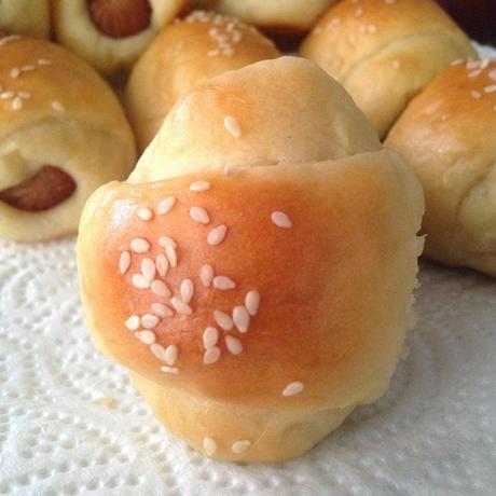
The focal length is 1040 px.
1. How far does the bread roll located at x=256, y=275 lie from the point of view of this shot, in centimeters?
roughly 16.1 cm
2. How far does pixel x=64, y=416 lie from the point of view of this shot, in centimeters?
roughly 18.7 cm
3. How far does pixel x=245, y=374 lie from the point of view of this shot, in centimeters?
roughly 16.4 cm
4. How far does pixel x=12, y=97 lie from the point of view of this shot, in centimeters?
roughly 22.8 cm
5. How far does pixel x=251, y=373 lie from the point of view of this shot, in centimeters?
roughly 16.4 cm
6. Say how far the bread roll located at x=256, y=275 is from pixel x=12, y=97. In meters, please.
roughly 0.093 m
